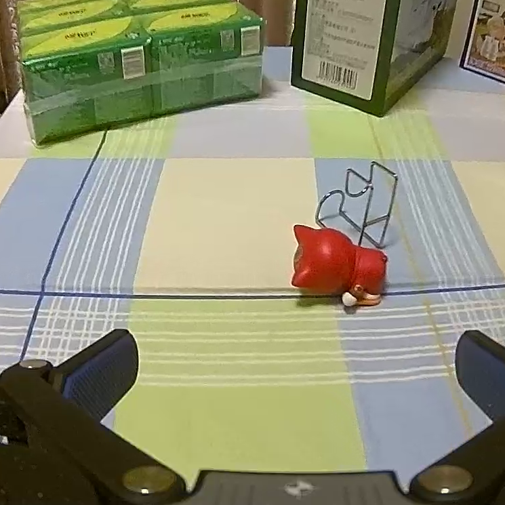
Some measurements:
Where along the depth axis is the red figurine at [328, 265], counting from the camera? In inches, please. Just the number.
13.6

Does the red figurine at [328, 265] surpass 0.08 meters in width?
No

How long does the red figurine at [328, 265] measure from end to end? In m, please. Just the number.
0.066

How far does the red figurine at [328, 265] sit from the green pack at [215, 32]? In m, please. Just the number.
0.293

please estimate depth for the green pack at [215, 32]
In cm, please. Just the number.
50.2

